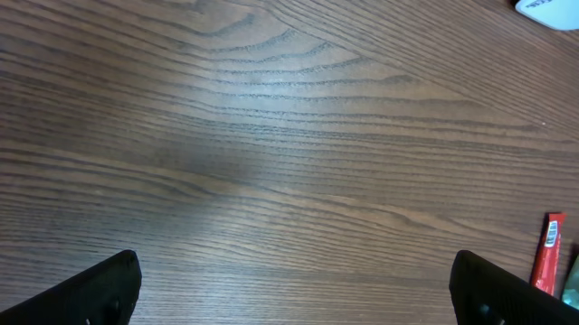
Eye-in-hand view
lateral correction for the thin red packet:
right
